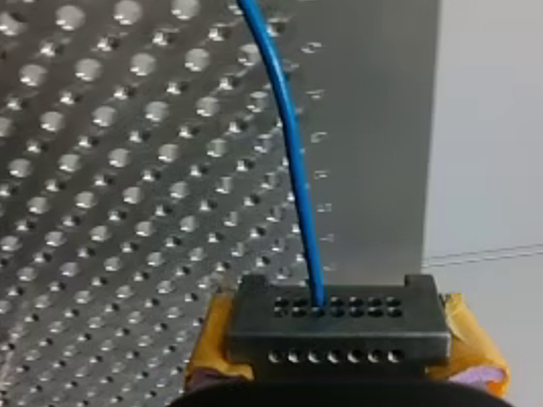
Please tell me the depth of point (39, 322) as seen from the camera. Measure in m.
I'd estimate 0.324 metres.

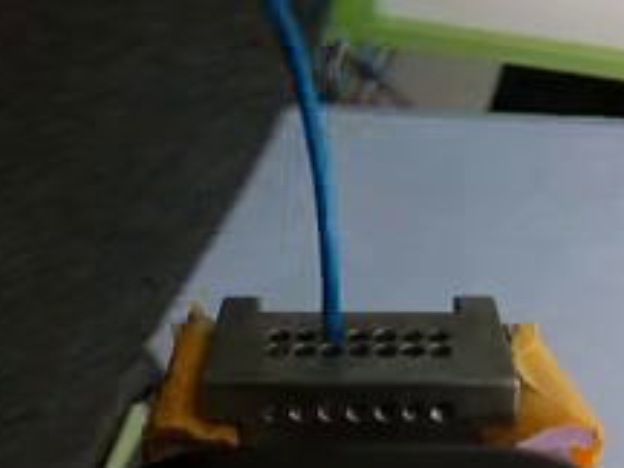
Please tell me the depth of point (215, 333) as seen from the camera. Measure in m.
I'd estimate 0.122 metres.

